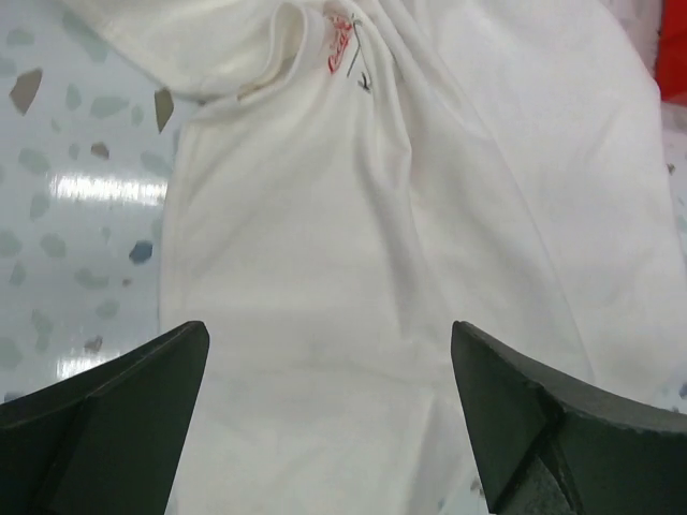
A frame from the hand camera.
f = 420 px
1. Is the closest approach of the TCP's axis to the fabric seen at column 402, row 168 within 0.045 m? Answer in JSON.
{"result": false}
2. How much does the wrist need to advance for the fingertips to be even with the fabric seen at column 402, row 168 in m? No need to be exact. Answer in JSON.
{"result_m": 0.16}
